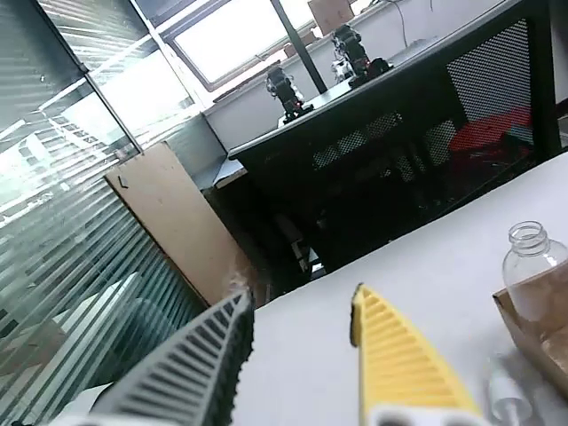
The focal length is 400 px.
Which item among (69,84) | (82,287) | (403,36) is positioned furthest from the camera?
(403,36)

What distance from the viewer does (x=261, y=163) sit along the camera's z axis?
0.593 m

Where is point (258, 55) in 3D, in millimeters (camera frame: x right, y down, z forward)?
(-152, -884, 2245)

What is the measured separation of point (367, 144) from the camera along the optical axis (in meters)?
0.583

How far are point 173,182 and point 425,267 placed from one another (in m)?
1.069

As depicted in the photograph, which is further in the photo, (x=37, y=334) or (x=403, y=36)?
(x=403, y=36)

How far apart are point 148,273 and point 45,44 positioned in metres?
0.738

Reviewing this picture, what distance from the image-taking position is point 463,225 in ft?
1.533

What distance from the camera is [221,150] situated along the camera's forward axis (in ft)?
7.153

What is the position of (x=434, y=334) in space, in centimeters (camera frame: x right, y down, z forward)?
(13.2, 10.8, 35.7)

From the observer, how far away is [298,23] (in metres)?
2.172

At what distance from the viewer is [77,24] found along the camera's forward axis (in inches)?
54.38

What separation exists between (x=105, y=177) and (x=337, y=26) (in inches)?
60.95

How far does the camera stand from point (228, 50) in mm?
2236

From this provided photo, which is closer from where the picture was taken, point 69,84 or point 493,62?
point 493,62

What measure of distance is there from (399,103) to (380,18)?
1757 mm

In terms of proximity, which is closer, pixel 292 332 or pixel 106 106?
pixel 292 332

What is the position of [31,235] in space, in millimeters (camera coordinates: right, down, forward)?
(-511, 45, 806)

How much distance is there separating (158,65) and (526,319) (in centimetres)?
201.6

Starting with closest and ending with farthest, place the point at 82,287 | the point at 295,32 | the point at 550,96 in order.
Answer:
the point at 550,96 < the point at 82,287 < the point at 295,32

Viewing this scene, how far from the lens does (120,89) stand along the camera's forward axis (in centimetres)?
142.2

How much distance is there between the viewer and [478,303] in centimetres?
35.9

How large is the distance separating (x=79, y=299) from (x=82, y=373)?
155 millimetres
